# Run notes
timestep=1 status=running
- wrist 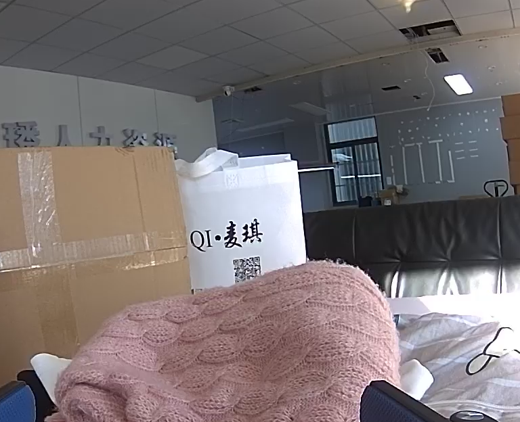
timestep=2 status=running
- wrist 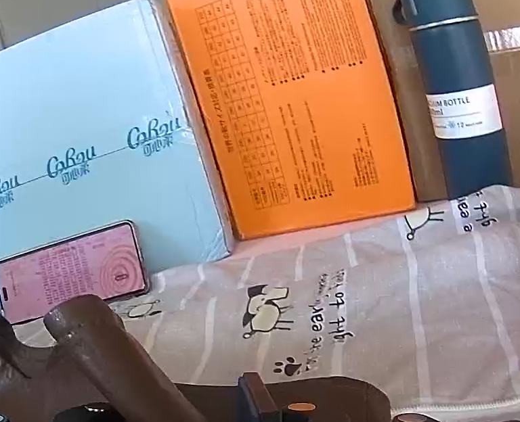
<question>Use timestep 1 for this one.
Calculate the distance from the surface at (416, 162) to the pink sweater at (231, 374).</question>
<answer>~605.8 centimetres</answer>
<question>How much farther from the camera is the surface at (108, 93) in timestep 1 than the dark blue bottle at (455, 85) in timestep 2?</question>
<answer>460.8 centimetres</answer>
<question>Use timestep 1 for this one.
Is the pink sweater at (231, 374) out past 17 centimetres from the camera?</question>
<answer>yes</answer>
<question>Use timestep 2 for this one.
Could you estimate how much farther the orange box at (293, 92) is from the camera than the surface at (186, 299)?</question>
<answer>~9.2 centimetres</answer>
